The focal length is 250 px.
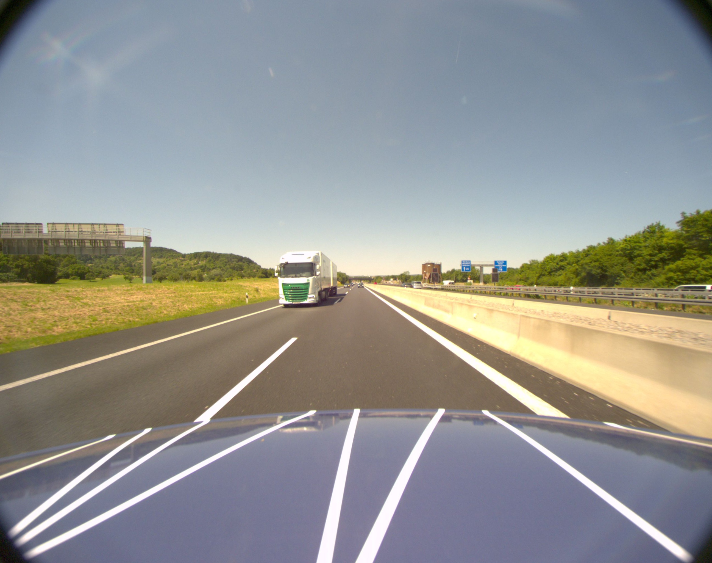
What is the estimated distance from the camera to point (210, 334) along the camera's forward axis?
8671 mm

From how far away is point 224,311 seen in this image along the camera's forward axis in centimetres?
1626

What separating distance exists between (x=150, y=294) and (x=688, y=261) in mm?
66158

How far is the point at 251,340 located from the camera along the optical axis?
757 centimetres

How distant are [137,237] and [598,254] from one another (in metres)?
81.8

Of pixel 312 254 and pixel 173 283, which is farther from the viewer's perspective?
pixel 173 283

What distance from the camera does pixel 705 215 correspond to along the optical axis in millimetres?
35727

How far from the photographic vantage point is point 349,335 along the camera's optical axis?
7.95 meters

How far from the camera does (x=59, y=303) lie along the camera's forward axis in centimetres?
1333

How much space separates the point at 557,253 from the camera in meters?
79.3

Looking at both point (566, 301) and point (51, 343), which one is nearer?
point (51, 343)

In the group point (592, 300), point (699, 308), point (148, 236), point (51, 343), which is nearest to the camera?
point (51, 343)

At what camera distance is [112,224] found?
3286 cm

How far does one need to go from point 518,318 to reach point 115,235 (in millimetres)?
43418

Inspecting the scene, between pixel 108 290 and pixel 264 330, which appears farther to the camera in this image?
pixel 108 290

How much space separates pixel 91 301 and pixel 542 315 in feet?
73.5

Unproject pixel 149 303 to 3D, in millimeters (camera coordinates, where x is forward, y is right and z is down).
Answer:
(17007, -14149, 1335)

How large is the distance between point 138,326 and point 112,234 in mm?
32210

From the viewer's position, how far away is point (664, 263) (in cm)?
4100

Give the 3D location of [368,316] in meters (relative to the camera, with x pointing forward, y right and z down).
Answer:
(12.04, 0.55, 1.55)

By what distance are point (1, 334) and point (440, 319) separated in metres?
16.3

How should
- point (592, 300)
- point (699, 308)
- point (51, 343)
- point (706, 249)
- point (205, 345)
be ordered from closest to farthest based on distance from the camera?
point (205, 345), point (51, 343), point (699, 308), point (592, 300), point (706, 249)

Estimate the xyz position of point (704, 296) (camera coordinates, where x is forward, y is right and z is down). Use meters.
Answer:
(13.52, 18.75, 0.66)
